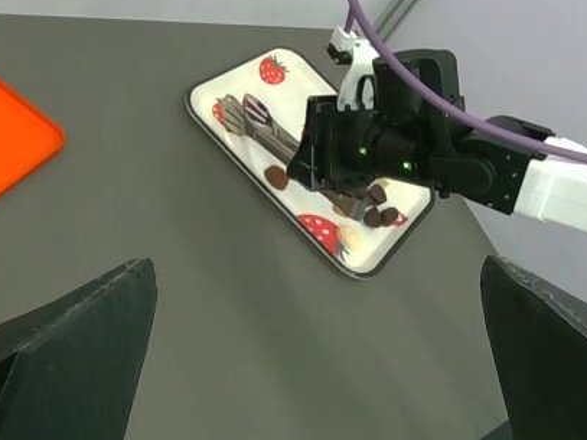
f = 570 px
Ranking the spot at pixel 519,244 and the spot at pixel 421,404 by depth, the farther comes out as the spot at pixel 519,244.
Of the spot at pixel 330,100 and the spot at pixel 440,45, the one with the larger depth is the spot at pixel 440,45.
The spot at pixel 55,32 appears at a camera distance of 0.718 metres.
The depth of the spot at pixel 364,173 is 0.556 metres.
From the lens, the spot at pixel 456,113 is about 0.456 metres away.
